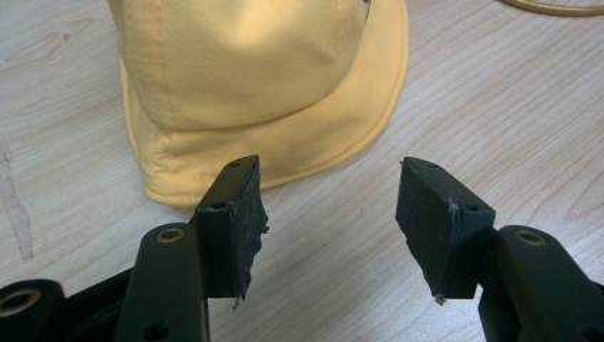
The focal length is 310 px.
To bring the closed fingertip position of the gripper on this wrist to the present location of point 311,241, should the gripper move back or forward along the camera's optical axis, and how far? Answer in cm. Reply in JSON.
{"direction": "forward", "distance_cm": 4.5}

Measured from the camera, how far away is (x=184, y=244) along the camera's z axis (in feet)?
0.224

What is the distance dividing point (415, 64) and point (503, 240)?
0.154 m

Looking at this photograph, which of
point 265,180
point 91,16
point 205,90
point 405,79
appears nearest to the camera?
point 205,90

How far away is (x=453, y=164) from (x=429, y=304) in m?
0.075

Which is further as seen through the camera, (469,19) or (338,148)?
(469,19)

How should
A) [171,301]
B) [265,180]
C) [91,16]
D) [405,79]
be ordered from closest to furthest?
[171,301], [265,180], [405,79], [91,16]

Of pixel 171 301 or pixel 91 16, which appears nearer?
pixel 171 301

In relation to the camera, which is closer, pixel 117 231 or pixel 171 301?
pixel 171 301

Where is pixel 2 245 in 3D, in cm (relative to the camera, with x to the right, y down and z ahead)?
(-15.9, 4.0, 16.3)

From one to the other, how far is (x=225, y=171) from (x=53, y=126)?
163 millimetres

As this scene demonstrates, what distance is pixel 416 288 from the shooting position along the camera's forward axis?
0.487 ft

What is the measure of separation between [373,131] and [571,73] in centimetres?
13.2

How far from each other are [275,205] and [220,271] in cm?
8.8

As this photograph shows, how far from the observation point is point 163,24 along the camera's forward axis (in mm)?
100

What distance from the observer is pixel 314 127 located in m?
0.153

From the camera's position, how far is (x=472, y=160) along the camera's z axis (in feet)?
0.560

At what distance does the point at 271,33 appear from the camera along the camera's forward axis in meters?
0.109

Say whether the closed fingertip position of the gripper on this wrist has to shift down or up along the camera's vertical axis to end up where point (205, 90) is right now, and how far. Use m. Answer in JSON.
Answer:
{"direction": "up", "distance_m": 0.038}

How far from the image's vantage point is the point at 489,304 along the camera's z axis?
0.227ft

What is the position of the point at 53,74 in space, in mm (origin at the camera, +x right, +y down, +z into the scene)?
(-166, -64, 204)

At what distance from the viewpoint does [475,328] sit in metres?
0.141

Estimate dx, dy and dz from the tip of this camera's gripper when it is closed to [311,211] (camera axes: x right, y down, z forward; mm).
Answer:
(-5, 14, 50)

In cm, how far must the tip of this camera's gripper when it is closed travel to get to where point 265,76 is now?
5.0

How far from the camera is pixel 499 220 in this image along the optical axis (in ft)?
0.520

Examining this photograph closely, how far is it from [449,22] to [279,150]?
0.500ft

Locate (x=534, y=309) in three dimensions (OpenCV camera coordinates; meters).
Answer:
(0.039, 0.023, 0.052)
